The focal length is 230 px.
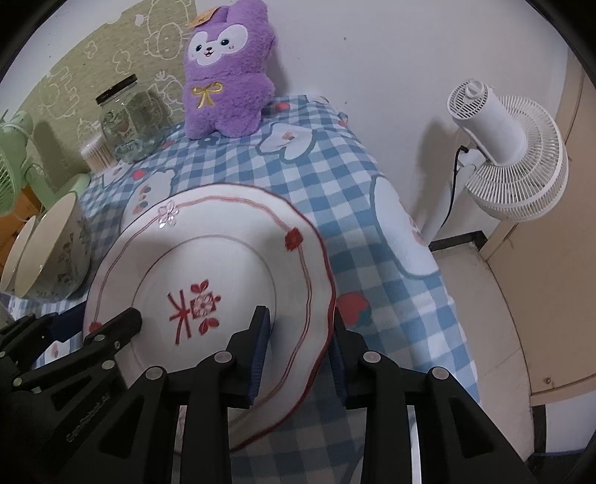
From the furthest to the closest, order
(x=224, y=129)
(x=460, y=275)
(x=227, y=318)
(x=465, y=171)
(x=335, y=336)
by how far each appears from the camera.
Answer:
(x=460, y=275) → (x=465, y=171) → (x=224, y=129) → (x=227, y=318) → (x=335, y=336)

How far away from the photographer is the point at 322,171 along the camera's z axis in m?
0.201

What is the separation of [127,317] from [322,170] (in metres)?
0.199

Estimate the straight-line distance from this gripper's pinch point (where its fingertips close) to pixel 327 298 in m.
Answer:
0.034

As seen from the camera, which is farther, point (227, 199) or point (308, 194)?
point (308, 194)

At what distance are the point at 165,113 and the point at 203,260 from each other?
1.128ft

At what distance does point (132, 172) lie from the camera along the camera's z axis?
0.266 m

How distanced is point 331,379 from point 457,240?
113.1 cm

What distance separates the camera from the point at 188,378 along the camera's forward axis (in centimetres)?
6.7

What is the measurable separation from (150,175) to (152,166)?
26 millimetres

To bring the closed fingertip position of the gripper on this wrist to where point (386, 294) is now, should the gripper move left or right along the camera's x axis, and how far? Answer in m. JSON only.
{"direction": "right", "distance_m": 0.056}

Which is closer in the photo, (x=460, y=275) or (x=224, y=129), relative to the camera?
(x=224, y=129)

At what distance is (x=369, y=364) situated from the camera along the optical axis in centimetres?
7.0

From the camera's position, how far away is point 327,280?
0.107 meters

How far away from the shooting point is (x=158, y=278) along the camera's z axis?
15.0 cm

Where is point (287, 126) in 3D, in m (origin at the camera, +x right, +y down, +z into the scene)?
(-0.011, -0.161, 0.254)

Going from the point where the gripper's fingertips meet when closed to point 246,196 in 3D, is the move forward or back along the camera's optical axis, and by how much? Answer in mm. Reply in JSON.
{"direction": "forward", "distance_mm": 19}

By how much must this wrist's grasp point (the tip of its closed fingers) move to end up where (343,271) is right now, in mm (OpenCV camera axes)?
(30, -26, 18)

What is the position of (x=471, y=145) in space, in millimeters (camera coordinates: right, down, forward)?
(321, -203, 290)

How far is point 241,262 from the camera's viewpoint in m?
0.147

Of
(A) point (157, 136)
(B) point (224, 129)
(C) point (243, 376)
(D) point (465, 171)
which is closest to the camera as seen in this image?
(C) point (243, 376)

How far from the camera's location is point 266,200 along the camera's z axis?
0.141m

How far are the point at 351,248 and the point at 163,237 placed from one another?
0.142 m

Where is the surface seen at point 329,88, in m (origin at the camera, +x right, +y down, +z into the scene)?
(0.061, -0.304, 0.333)

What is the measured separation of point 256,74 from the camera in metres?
0.217

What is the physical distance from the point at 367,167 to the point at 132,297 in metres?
0.226

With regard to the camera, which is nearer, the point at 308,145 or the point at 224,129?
the point at 308,145
